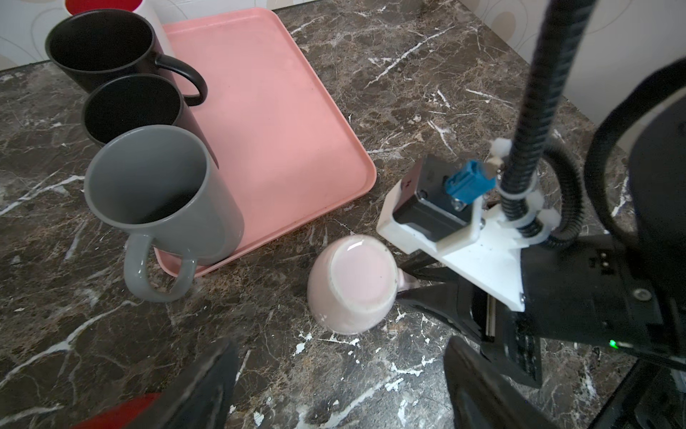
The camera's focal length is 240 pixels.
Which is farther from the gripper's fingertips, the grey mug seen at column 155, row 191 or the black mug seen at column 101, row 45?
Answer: black mug
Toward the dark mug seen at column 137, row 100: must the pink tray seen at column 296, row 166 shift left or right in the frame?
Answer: left
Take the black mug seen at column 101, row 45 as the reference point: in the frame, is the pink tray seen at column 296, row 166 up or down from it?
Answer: down
